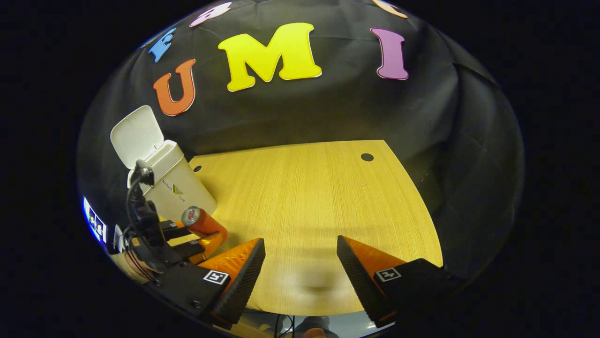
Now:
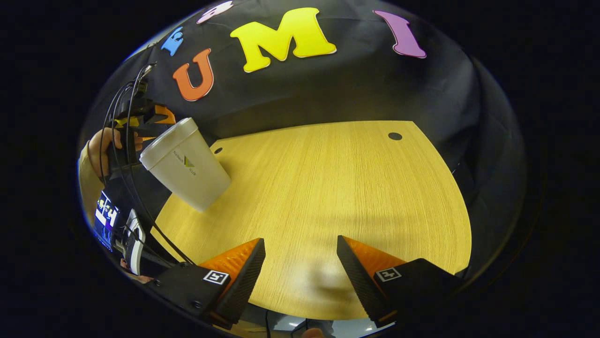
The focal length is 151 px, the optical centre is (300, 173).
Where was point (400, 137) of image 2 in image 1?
[372, 158]
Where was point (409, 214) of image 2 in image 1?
[381, 227]
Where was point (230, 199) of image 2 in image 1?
[220, 220]
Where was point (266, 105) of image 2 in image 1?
[247, 125]
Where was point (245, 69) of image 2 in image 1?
[229, 88]
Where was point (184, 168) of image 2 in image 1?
[174, 196]
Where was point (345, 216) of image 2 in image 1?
[328, 232]
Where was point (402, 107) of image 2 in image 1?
[376, 128]
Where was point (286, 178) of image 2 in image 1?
[271, 200]
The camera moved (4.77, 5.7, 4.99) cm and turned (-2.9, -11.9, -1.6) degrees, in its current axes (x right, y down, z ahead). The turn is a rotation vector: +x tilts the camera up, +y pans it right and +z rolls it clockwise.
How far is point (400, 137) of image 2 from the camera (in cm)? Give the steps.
Same point in image 1: (372, 158)
Lens distortion: too large to triangulate
Estimated depth ≈ 46.7 cm
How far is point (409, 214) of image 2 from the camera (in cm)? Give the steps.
Same point in image 1: (381, 227)
Lens distortion: too large to triangulate
Estimated depth ≈ 26.5 cm
